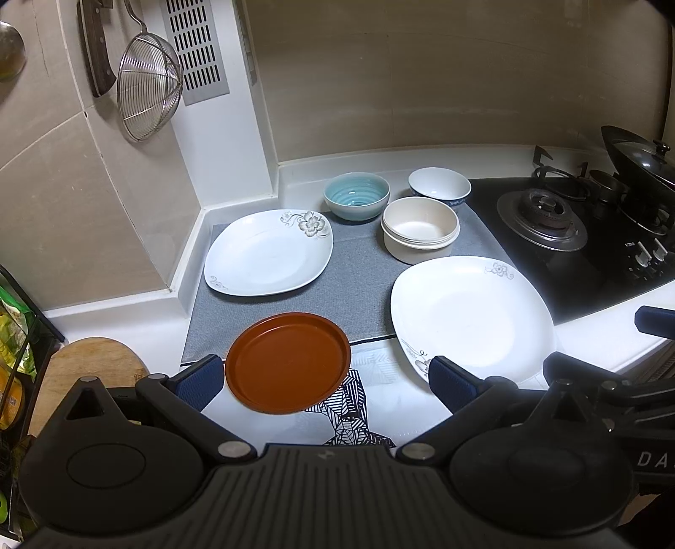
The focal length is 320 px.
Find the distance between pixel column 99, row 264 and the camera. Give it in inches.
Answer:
13.9 in
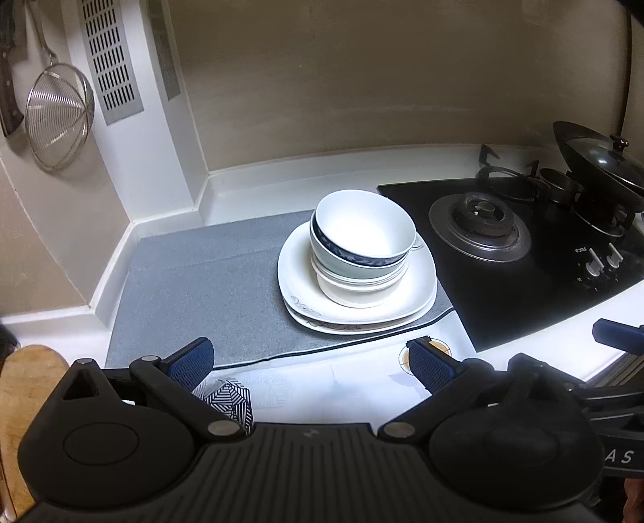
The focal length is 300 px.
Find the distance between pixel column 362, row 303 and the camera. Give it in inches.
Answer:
13.1 in
